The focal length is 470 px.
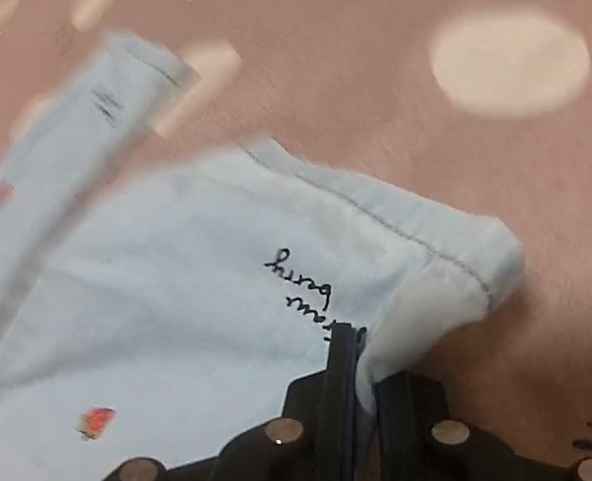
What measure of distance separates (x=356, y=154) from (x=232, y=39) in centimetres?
14.6

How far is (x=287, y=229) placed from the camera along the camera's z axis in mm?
150

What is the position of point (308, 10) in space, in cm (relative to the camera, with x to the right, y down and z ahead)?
(0.4, -13.6, 25.7)

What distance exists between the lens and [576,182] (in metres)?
0.14

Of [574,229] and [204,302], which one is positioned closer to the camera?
[574,229]

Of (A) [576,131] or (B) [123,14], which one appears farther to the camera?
(B) [123,14]

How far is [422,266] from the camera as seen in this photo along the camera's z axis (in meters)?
0.13

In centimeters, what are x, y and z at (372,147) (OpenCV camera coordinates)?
(3.0, -3.7, 18.2)

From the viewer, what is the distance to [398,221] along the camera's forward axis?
14.3 cm

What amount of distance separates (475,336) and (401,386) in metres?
0.05

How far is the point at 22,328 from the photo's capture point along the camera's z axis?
0.716 ft

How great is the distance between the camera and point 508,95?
16.5cm

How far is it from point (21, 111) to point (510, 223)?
0.45 metres

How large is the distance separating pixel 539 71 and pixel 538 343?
4.42 inches

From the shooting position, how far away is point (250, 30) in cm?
27.3

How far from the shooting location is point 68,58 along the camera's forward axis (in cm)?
40.8

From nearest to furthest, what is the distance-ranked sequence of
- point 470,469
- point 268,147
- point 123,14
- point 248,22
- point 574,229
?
point 470,469 < point 574,229 < point 268,147 < point 248,22 < point 123,14

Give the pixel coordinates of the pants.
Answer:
[124, 286]

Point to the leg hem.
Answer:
(487, 245)
